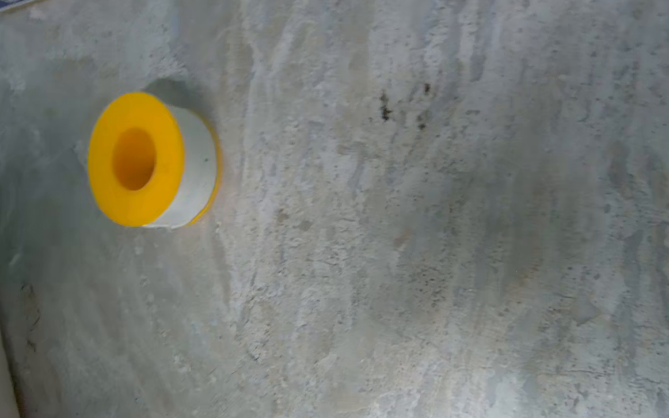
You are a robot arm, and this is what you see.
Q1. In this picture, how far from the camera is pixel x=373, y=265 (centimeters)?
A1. about 16 cm

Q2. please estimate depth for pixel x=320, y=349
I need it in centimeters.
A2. about 17 cm

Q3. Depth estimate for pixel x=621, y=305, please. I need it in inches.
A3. about 5 in

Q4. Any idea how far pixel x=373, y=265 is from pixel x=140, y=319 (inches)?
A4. about 5 in

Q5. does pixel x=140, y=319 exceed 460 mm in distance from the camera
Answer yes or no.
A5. no

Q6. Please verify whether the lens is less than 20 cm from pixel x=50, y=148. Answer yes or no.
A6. no

